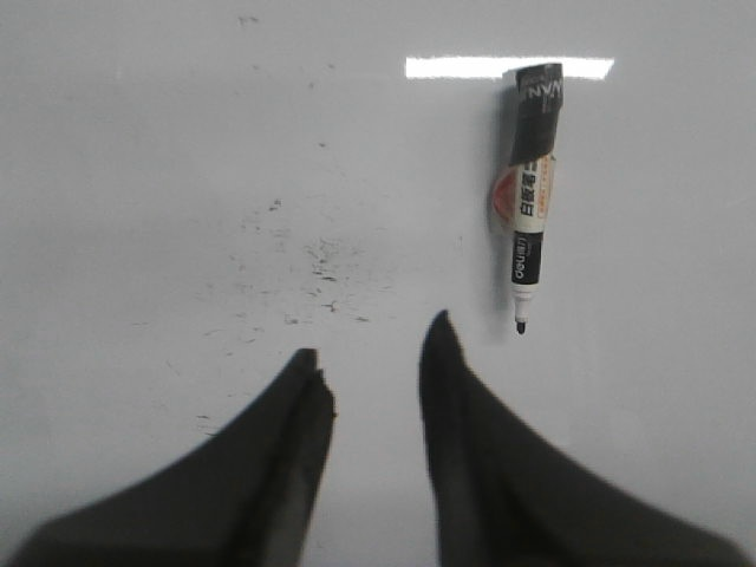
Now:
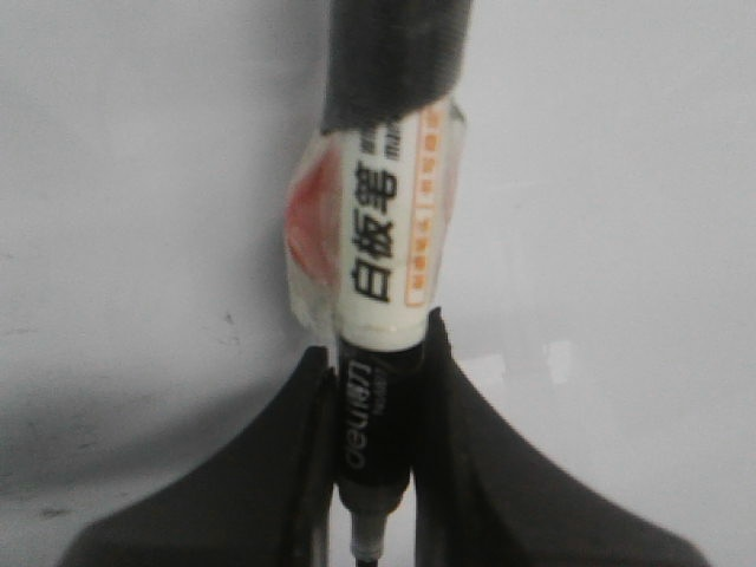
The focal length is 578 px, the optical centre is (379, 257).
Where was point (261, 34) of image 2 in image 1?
[493, 119]
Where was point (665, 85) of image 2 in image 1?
[654, 155]
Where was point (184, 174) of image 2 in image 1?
[452, 167]
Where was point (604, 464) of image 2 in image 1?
[620, 350]
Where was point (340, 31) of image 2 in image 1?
[531, 120]
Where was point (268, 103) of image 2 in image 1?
[490, 144]
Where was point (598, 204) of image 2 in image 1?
[622, 204]
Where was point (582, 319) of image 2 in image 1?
[612, 261]
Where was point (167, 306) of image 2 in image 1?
[430, 222]
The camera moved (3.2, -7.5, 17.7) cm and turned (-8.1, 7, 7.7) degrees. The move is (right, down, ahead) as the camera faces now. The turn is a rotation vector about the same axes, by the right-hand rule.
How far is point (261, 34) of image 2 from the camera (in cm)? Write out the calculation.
In image 1: (493, 119)
Lens distortion: small
Without the rotation = (493, 119) rotated by (8.1, -7, -7.7) degrees = (399, 22)
Disparity in x = 399 - 261 = 138 px
Pixels from centre = 399 - 379 = 20 px
Depth = (focal length · move right - pixels from centre · move ahead) / disparity = (578 · 3.2 - 20 · 17.7) / 138 = (1849.6 - 354) / 138 = 1495.6 / 138 = 10.8 cm
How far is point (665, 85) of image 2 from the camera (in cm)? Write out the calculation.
In image 1: (654, 155)
Lens distortion: small
Without the rotation = (654, 155) rotated by (8.1, -7, -7.7) degrees = (560, 44)
Disparity in x = 560 - 665 = -105 px
Pixels from centre = 560 - 379 = 181 px
Depth = (focal length · move right - pixels from centre · move ahead) / disparity = (578 · 3.2 - 181 · 17.7) / (-105) = (1849.6 - 3203.7) / (-105) = -1354.1 / (-105) = 12.9 cm
